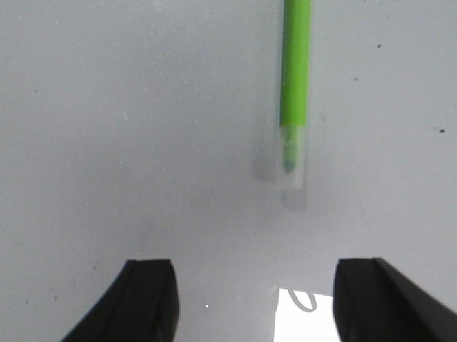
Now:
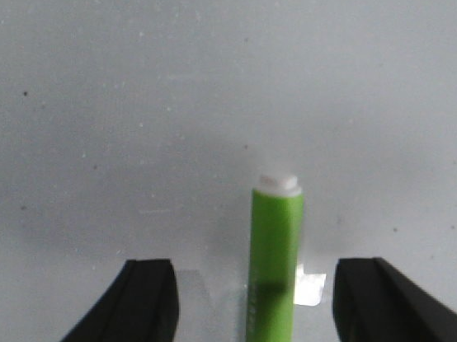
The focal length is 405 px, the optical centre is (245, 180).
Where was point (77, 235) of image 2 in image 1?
[188, 11]
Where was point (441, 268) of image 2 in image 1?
[391, 31]
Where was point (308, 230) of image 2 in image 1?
[313, 9]
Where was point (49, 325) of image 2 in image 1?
[169, 62]
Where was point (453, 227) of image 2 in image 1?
[395, 8]
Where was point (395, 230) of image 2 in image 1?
[362, 10]
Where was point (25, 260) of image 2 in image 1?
[160, 25]
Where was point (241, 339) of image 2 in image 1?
[276, 74]
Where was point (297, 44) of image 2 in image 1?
out of view
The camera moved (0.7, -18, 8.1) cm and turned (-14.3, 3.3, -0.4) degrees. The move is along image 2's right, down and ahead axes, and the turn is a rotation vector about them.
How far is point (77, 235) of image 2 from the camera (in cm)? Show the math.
In image 1: (188, 11)
Lens distortion: small
Without the rotation = (188, 11) rotated by (14.3, -3.3, 0.4) degrees = (155, -128)
Disparity in y = -128 - 235 = -363 px
Pixels from centre = -128 - 180 = -308 px
Depth = (focal length * move down - pixels from centre * move ahead) / disparity = (405 * (-18) - (-308) * 8.1) / (-363) = (-7290 - (-2494.8)) / (-363) = -4795.2 / (-363) = 13.2 cm
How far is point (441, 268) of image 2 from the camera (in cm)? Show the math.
In image 1: (391, 31)
Lens distortion: small
Without the rotation = (391, 31) rotated by (14.3, -3.3, 0.4) degrees = (384, -92)
Disparity in y = -92 - 268 = -360 px
Pixels from centre = -92 - 180 = -272 px
Depth = (focal length * move down - pixels from centre * move ahead) / disparity = (405 * (-18) - (-272) * 8.1) / (-360) = (-7290 - (-2203.2)) / (-360) = -5086.8 / (-360) = 14.1 cm
